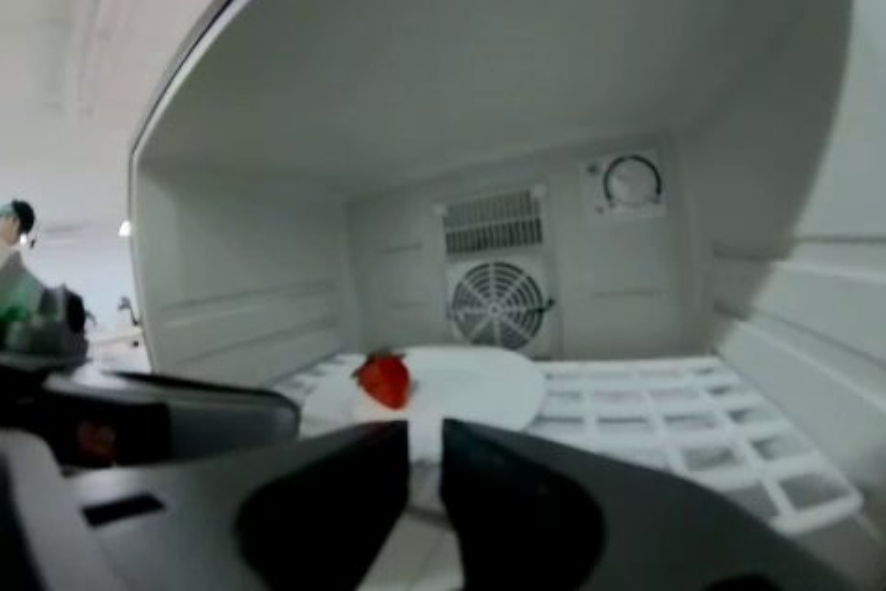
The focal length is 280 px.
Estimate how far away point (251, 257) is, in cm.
21.8
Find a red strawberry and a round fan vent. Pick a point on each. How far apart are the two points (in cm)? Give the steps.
Red strawberry: pixel (384, 376), depth ≈ 16.0 cm
Round fan vent: pixel (500, 303), depth ≈ 23.5 cm
Offset across the image ≈ 9.7 cm
Depth offset = 23.5 − 16.0 = 7.5 cm
Total distance = √(offset across the image² + depth offset²) = √(9.7² + 7.5²) = 12.3 cm
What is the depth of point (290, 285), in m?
0.252
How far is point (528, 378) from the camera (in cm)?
17.6
